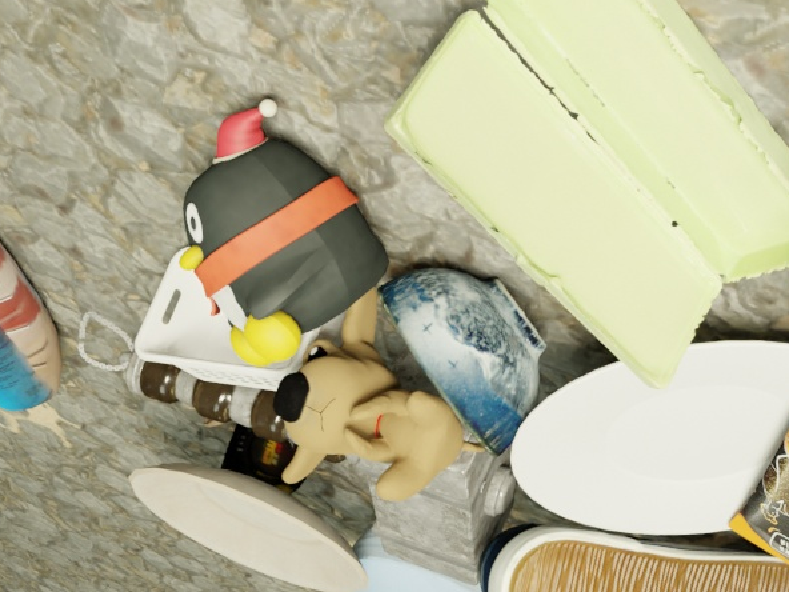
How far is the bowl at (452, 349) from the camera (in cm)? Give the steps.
Edges: (390, 280), (507, 448)
Actual size ≈ 11.3 cm
Size in the image = √((507 - 390)² + (448 - 280)²) = 205 px
Focal length ≈ 1220 px
Depth = focal length × actual size / size in the image = 1220 × 11.3 / 205 = 67.2 cm
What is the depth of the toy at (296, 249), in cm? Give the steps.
Edges: (227, 116), (373, 289)
Actual size ≈ 12.0 cm
Size in the image = √((373 - 227)² + (289 - 116)²) = 226 px
Depth = focal length × actual size / size in the image = 1220 × 12.0 / 226 = 64.8 cm
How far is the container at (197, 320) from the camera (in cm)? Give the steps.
Edges: (158, 284), (296, 370)
Actual size ≈ 10.1 cm
Size in the image = √((296 - 158)² + (370 - 284)²) = 163 px
Depth = focal length × actual size / size in the image = 1220 × 10.1 / 163 = 75.6 cm
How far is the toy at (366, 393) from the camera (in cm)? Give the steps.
Edges: (347, 310), (448, 467)
Actual size ≈ 10.4 cm
Size in the image = √((448 - 347)² + (467 - 310)²) = 187 px
Depth = focal length × actual size / size in the image = 1220 × 10.4 / 187 = 67.9 cm
